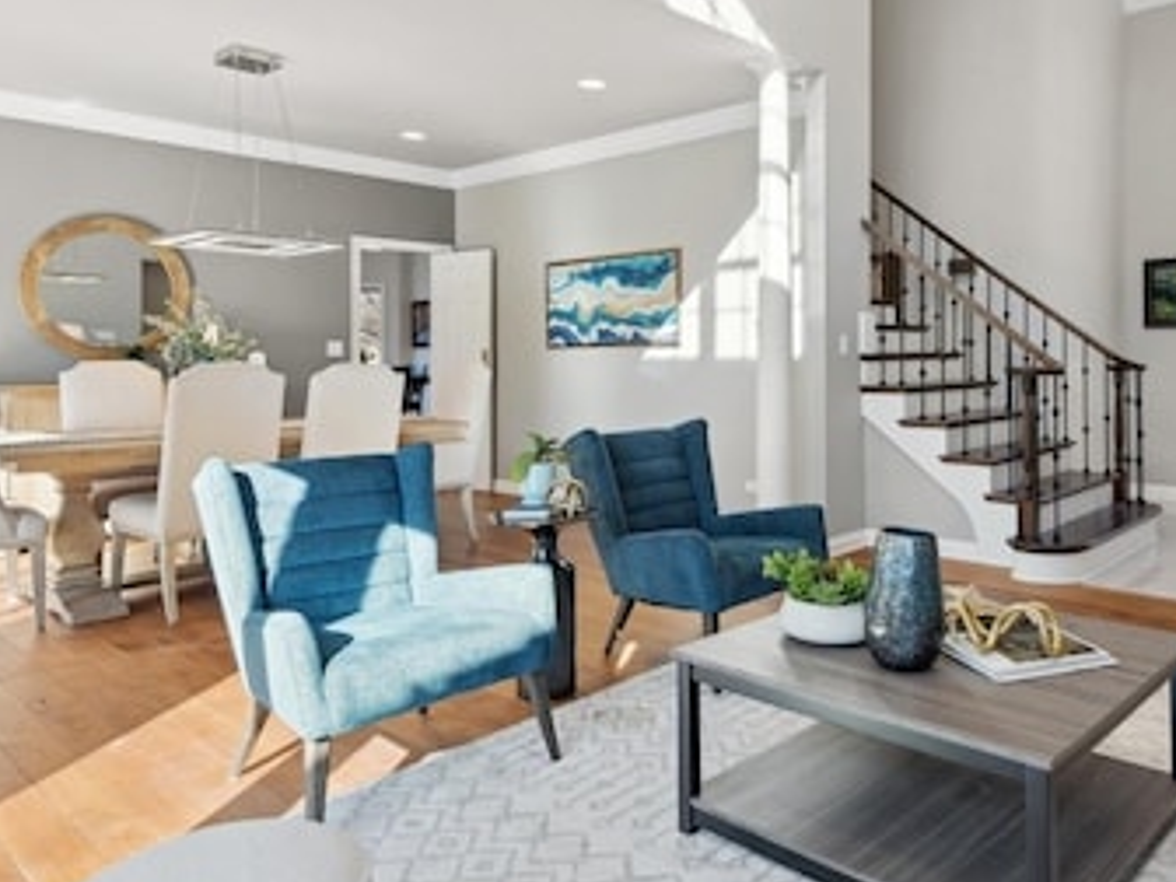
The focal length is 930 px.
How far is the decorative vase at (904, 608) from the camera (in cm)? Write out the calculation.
Edges: (905, 527), (904, 672)
Real span ≈ 32.6 cm
Span in the image = √((905 - 904)² + (672 - 527)²) = 145 px
Depth = focal length × real span / span in the image = 930 × 32.6 / 145 = 209.1 cm
